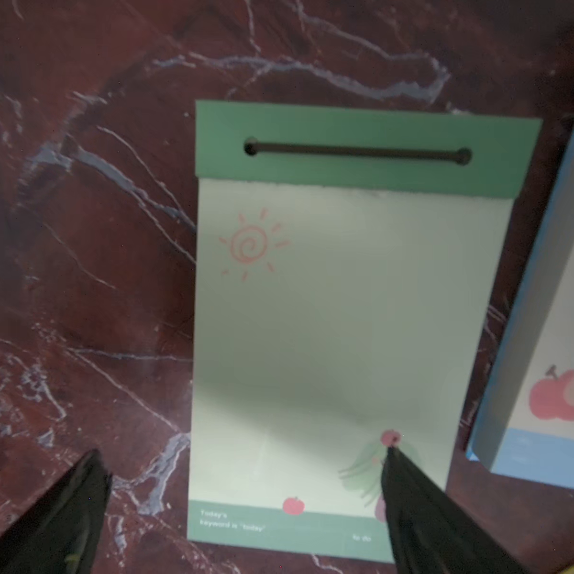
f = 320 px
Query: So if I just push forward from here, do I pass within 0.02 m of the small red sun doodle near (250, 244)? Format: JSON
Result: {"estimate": false}
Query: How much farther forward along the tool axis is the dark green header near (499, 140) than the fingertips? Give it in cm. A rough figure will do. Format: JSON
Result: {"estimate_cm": 3}
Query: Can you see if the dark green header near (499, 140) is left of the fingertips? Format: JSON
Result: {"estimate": false}
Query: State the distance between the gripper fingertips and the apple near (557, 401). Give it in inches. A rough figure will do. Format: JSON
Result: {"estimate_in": 4}
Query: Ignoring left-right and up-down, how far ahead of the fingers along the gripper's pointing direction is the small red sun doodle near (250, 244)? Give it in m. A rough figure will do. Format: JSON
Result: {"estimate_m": 0.03}
